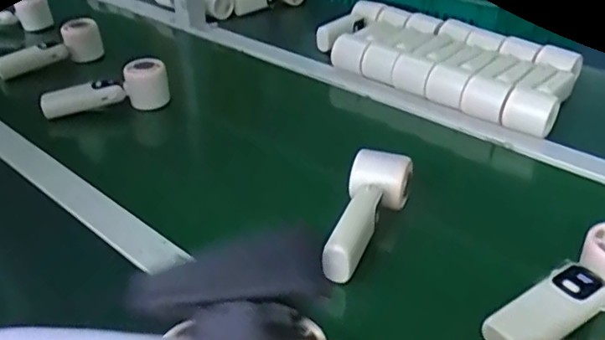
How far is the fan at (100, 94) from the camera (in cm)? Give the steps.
Edge pixels: (39, 99), (169, 87)
Real size ≈ 17.3 cm
Size in pixels = √((169 - 39)² + (99 - 87)²) = 131 px
Focal length ≈ 560 px
Depth = focal length · real size / size in pixels = 560 · 17.3 / 131 = 74.0 cm
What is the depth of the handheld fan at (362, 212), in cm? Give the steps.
Edge pixels: (389, 152), (343, 284)
Real size ≈ 13.2 cm
Size in pixels = √((389 - 343)² + (284 - 152)²) = 140 px
Depth = focal length · real size / size in pixels = 560 · 13.2 / 140 = 52.8 cm
